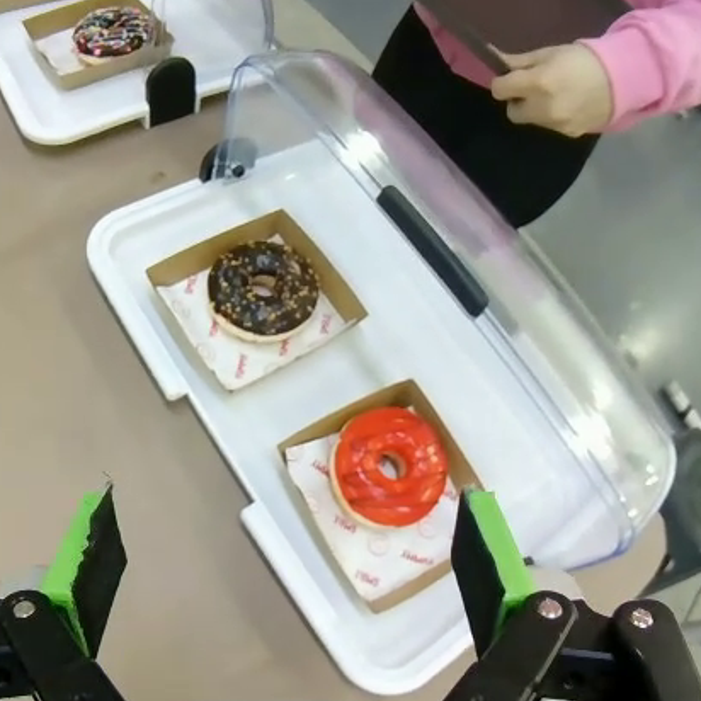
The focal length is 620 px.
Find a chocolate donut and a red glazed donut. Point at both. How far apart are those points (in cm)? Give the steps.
Chocolate donut: at (264, 286), depth ≈ 51.1 cm
Red glazed donut: at (397, 439), depth ≈ 45.3 cm
Offset in the image plane ≈ 15.6 cm
Depth offset = 51.1 - 45.3 = 5.8 cm
Total distance = sqrt(offset in the image plane^2 + depth offset^2) = sqrt(15.6^2 + 5.8^2) = 16.6 cm
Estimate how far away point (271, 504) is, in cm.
44.7
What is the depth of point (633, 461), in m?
0.326
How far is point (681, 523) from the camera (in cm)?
105.8
